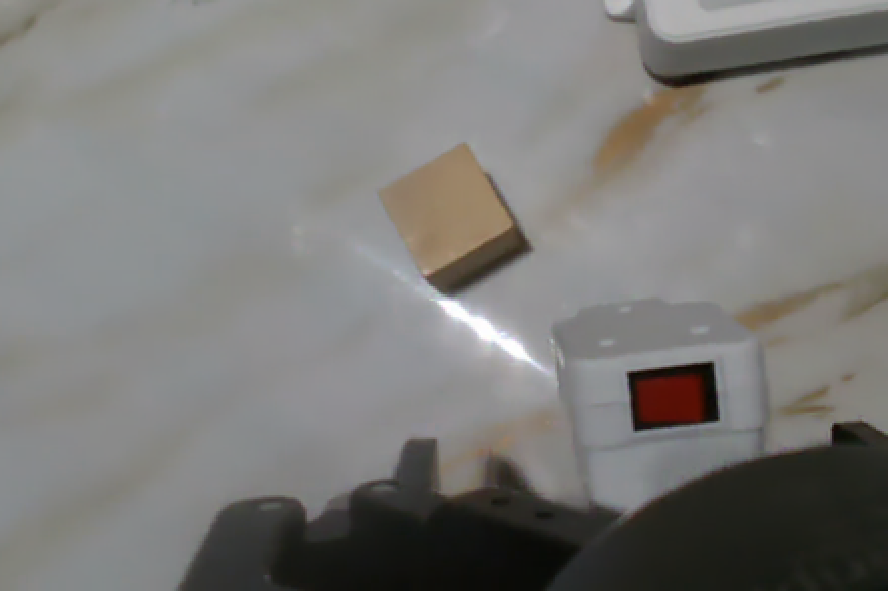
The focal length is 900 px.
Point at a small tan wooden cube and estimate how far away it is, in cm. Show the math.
Location: (448, 211)
Endpoints: (421, 168), (483, 272)
Apparent size = √((483 − 421)² + (272 − 168)²) = 121 px
True size ≈ 3.6 cm
Depth = focal length × true size ÷ apparent size = 900 × 3.6 ÷ 121 = 26.8 cm
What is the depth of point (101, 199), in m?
0.304
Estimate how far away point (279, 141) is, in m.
0.299
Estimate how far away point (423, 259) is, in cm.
25.4
